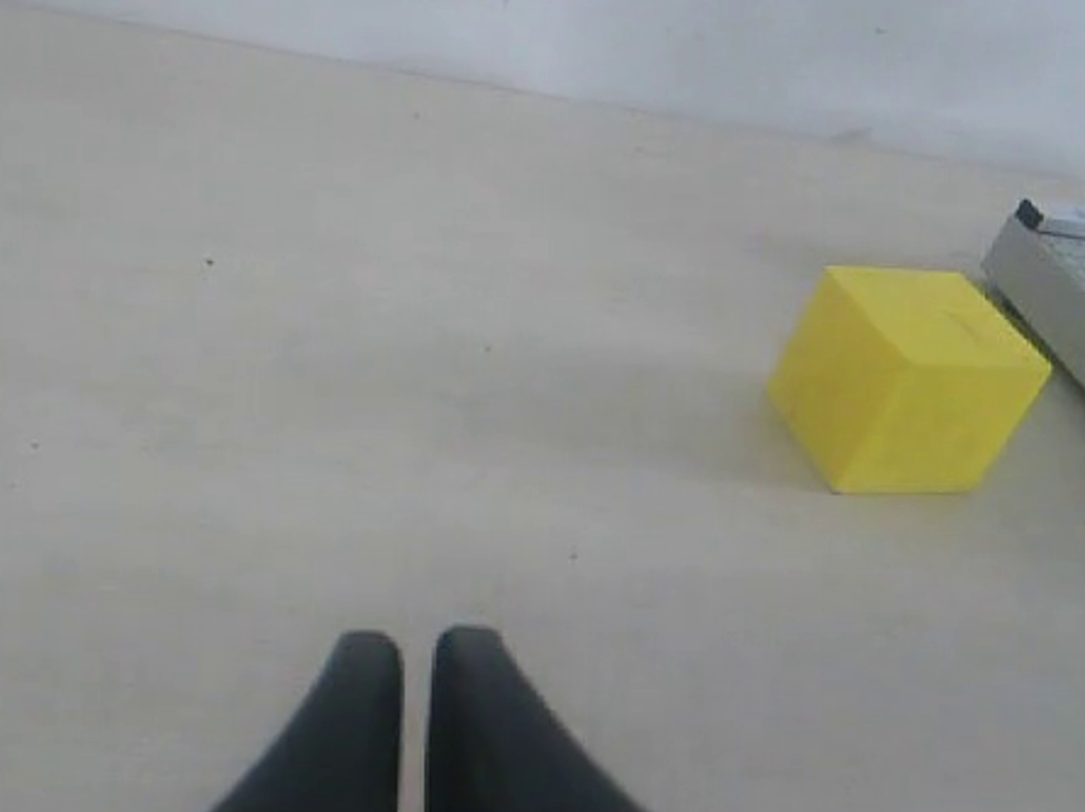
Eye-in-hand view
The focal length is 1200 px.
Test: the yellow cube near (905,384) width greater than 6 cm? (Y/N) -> Y.
